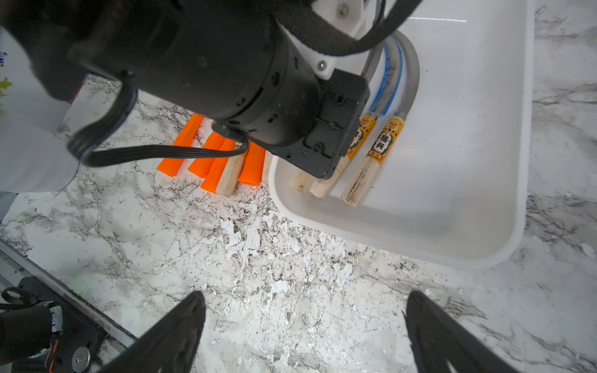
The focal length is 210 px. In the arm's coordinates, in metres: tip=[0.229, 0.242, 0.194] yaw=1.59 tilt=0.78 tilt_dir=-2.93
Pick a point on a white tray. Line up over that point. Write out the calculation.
White tray: at (440, 210)
Where the gripper would land: (327, 272)
Error right in the picture ~ 0.142 m
Error up in the picture ~ 0.071 m
Picture right, in the arm's axes = (cos(yaw), sin(yaw)) = (cos(1.59), sin(1.59)) = (-0.019, 1.000)
Picture up, in the arm's axes = (-sin(yaw), cos(yaw)) = (-1.000, -0.019)
Move = error right * picture right + error up * picture up = 0.142 * (-0.019, 1.000) + 0.071 * (-1.000, -0.019) = (-0.074, 0.141) m
New position = tip + move = (0.229, 0.242) + (-0.074, 0.141) = (0.155, 0.383) m
Distance to move = sqrt((-0.074)**2 + 0.141**2) = 0.159 m
Lined up before the move (within 0.02 m)? 0.159 >= 0.02, so no
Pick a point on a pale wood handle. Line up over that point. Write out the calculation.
Pale wood handle: at (320, 189)
Where the gripper would land: (327, 272)
Error right in the picture ~ -0.005 m
Error up in the picture ~ 0.097 m
Picture right, in the arm's axes = (cos(yaw), sin(yaw)) = (cos(1.59), sin(1.59)) = (-0.019, 1.000)
Picture up, in the arm's axes = (-sin(yaw), cos(yaw)) = (-1.000, -0.019)
Move = error right * picture right + error up * picture up = -0.005 * (-0.019, 1.000) + 0.097 * (-1.000, -0.019) = (-0.097, -0.007) m
New position = tip + move = (0.229, 0.242) + (-0.097, -0.007) = (0.132, 0.235) m
Distance to move = sqrt((-0.097)**2 + (-0.007)**2) = 0.097 m
Lined up before the move (within 0.02 m)? 0.097 >= 0.02, so no
